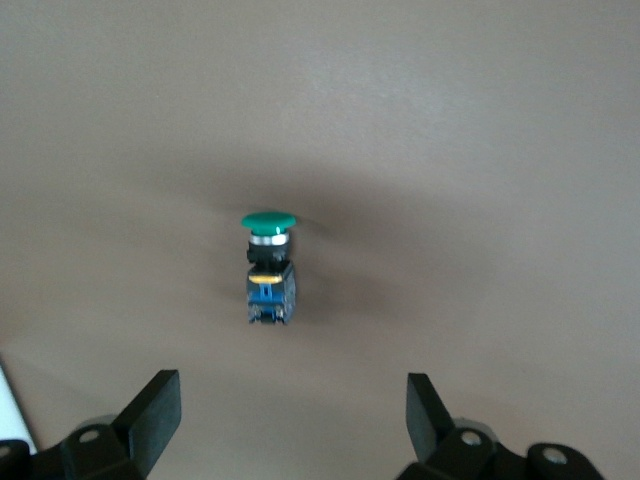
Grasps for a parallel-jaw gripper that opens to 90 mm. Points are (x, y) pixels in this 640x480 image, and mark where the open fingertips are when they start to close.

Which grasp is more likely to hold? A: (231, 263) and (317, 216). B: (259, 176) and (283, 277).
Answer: A

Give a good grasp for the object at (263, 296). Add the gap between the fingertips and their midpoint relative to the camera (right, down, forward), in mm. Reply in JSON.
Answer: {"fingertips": [[241, 264], [306, 265]], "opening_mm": 51, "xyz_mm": [-37, 18, 297]}

